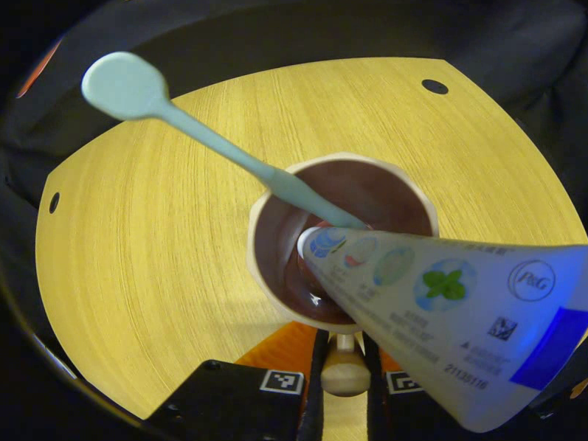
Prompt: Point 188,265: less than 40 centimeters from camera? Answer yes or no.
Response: Yes.

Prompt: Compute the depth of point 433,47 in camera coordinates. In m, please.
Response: 0.264 meters.

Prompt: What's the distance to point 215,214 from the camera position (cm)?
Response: 26.3 centimeters.

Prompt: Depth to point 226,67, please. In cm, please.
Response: 31.7 centimeters.

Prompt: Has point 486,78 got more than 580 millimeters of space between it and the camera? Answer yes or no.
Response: No.

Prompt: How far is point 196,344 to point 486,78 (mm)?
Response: 664 millimeters.

